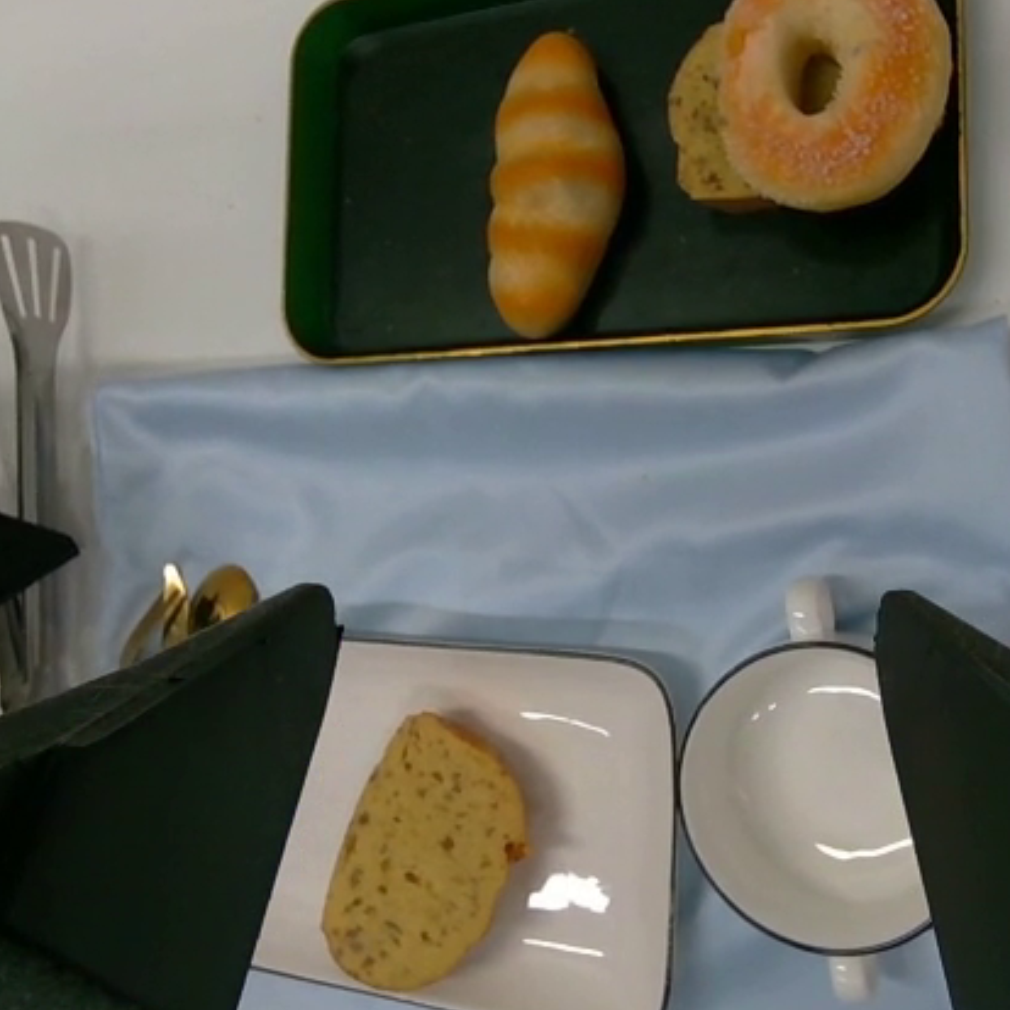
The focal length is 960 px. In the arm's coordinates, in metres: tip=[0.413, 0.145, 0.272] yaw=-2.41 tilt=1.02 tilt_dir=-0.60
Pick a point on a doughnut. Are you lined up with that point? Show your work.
Doughnut: at (842, 3)
Going straight down, the gripper lands at: (848, 594)
Error right in the picture ≈ 0.012 m
Error up in the picture ≈ 0.207 m
Picture right, in the arm's axes = (cos(yaw), sin(yaw)) = (cos(-2.41), sin(-2.41)) = (-0.744, -0.668)
Picture up, in the arm's axes = (-sin(yaw), cos(yaw)) = (0.668, -0.744)
Move = error right * picture right + error up * picture up = 0.012 * (-0.744, -0.668) + 0.207 * (0.668, -0.744) = (0.129, -0.162) m
Goal = tip + move = (0.413, 0.145) + (0.129, -0.162) = (0.542, -0.017) m
Distance to move = sqrt(0.129^2 + (-0.162)^2) = 0.207 m
Lined up (within 0.02 m)? 0.207 >= 0.02, so no
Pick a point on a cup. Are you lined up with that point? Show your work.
Cup: at (794, 808)
Going straight down, the gripper lands at: (848, 594)
Error right in the picture ≈ -0.021 m
Error up in the picture ≈ -0.082 m
Picture right, in the arm's axes = (cos(yaw), sin(yaw)) = (cos(-2.41), sin(-2.41)) = (-0.744, -0.668)
Picture up, in the arm's axes = (-sin(yaw), cos(yaw)) = (0.668, -0.744)
Move = error right * picture right + error up * picture up = -0.021 * (-0.744, -0.668) + (-0.082) * (0.668, -0.744) = (-0.039, 0.075) m
Goal = tip + move = (0.413, 0.145) + (-0.039, 0.075) = (0.374, 0.220) m
Distance to move = sqrt((-0.039)^2 + 0.075^2) = 0.085 m
Lined up (within 0.02 m)? 0.085 >= 0.02, so no
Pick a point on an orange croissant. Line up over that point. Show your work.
Orange croissant: at (559, 150)
Going straight down, the gripper lands at: (848, 594)
Error right in the picture ≈ -0.108 m
Error up in the picture ≈ 0.183 m
Picture right, in the arm's axes = (cos(yaw), sin(yaw)) = (cos(-2.41), sin(-2.41)) = (-0.744, -0.668)
Picture up, in the arm's axes = (-sin(yaw), cos(yaw)) = (0.668, -0.744)
Move = error right * picture right + error up * picture up = -0.108 * (-0.744, -0.668) + 0.183 * (0.668, -0.744) = (0.203, -0.064) m
Goal = tip + move = (0.413, 0.145) + (0.203, -0.064) = (0.616, 0.081) m
Distance to move = sqrt(0.203^2 + (-0.064)^2) = 0.213 m
Already lined up (within 0.02 m)? 0.213 >= 0.02, so no
